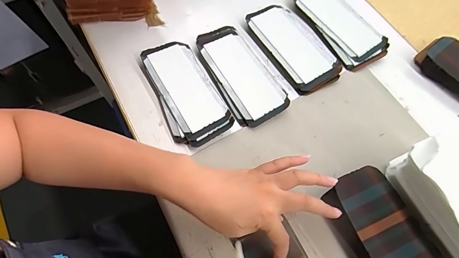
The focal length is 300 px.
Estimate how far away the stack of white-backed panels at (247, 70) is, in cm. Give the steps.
Endpoints: (215, 29), (269, 119)
Actual span ≈ 16.0 cm
Span in the image = √((269 - 215)² + (119 - 29)²) = 105 px
Distance from the camera = focal length × actual span / span in the image = 300 × 16.0 / 105 = 45.7 cm
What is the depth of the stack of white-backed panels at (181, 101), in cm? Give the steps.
Endpoints: (154, 47), (208, 141)
Actual span ≈ 15.9 cm
Span in the image = √((208 - 154)² + (141 - 47)²) = 108 px
Distance from the camera = focal length × actual span / span in the image = 300 × 15.9 / 108 = 44.2 cm
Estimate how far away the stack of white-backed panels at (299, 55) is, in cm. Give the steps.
Endpoints: (261, 9), (326, 85)
Actual span ≈ 16.0 cm
Span in the image = √((326 - 261)² + (85 - 9)²) = 100 px
Distance from the camera = focal length × actual span / span in the image = 300 × 16.0 / 100 = 48.0 cm
